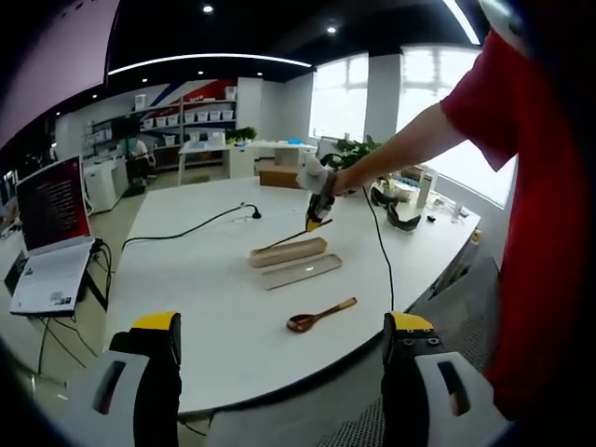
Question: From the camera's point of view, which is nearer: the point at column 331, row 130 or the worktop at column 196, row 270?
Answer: the worktop at column 196, row 270

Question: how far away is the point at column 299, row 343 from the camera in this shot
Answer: 0.3 meters

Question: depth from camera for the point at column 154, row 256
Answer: 0.5 meters

